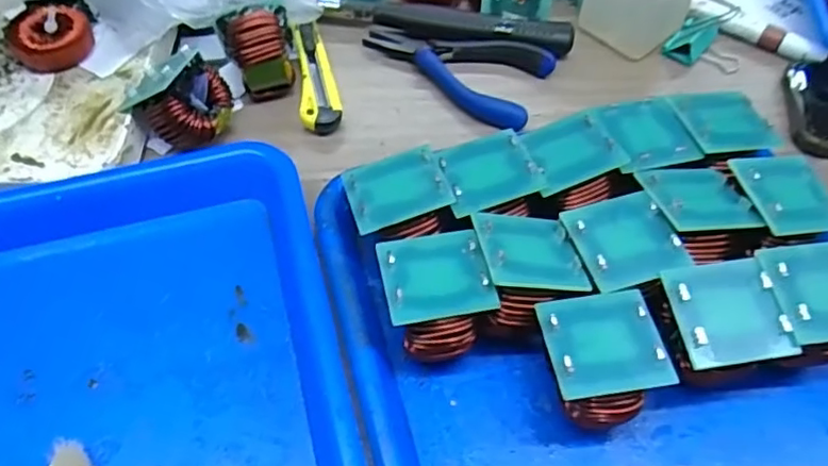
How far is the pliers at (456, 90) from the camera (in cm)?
42.1
